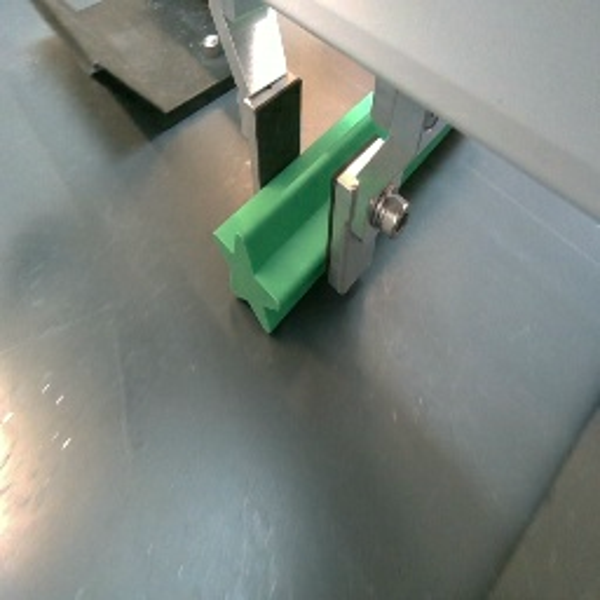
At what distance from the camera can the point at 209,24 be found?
23.6 centimetres

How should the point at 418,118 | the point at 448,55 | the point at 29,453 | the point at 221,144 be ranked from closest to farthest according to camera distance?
the point at 448,55 < the point at 418,118 < the point at 29,453 < the point at 221,144

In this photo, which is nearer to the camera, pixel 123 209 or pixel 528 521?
pixel 528 521

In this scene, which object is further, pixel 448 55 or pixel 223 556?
pixel 223 556

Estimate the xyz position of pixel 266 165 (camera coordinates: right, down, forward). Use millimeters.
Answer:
(-11, -41, 149)

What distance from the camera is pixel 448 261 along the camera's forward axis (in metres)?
0.16

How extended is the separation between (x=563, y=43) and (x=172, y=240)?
0.477 ft

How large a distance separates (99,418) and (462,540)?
0.12m

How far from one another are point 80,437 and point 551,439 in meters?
0.16

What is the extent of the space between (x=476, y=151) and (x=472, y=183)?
0.02 meters

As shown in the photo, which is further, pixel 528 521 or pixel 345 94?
pixel 345 94

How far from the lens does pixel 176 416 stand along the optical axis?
5.01 inches

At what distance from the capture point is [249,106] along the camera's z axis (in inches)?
5.29

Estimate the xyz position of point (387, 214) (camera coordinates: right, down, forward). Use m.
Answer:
(0.031, -0.021, 0.119)

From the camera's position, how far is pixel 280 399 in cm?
13.0

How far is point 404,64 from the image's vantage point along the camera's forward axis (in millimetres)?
71

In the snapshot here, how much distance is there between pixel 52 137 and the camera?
0.647 feet

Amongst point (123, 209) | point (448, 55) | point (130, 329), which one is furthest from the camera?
point (123, 209)

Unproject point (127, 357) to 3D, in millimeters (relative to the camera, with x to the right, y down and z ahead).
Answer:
(-62, 16, 138)

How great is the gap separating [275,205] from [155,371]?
65 mm

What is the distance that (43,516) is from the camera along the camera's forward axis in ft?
0.37

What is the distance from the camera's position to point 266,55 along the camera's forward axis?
0.445ft

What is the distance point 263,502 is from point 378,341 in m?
0.06
